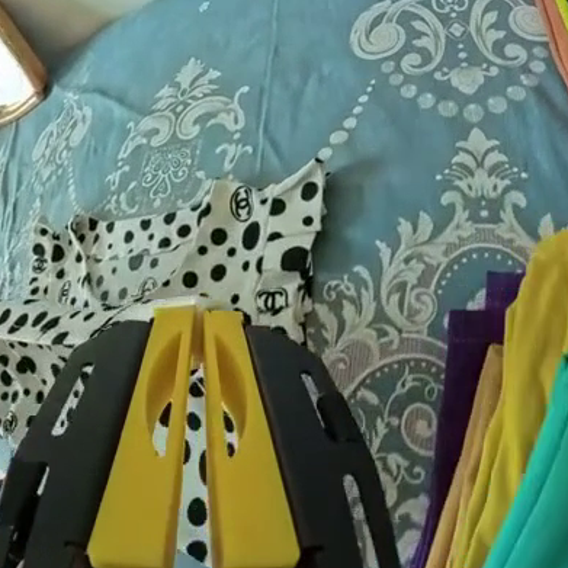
which is deeper the point at (5, 270) or the point at (270, 273)
the point at (5, 270)
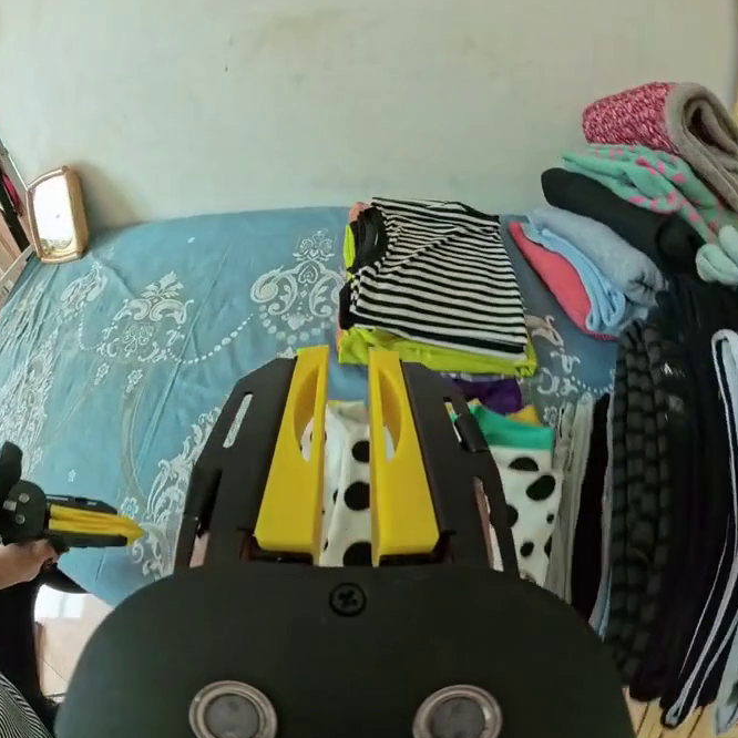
which is deeper the point at (429, 295) or the point at (310, 245)
the point at (310, 245)
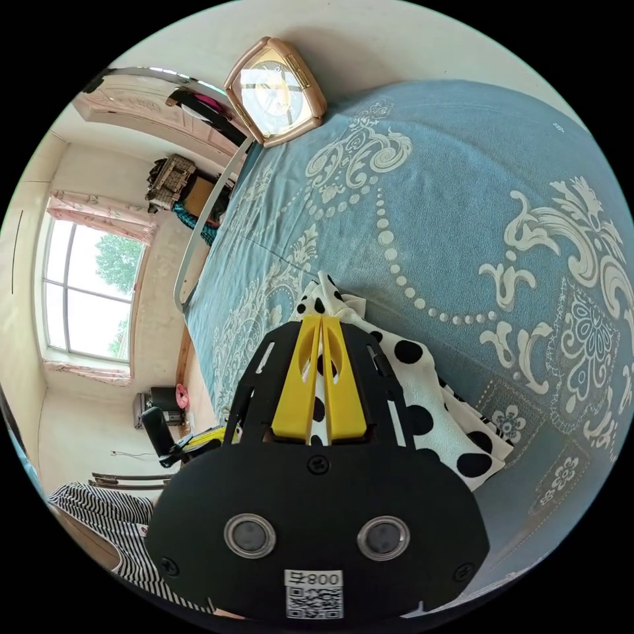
which is deeper the point at (440, 350) or the point at (319, 205)
the point at (319, 205)
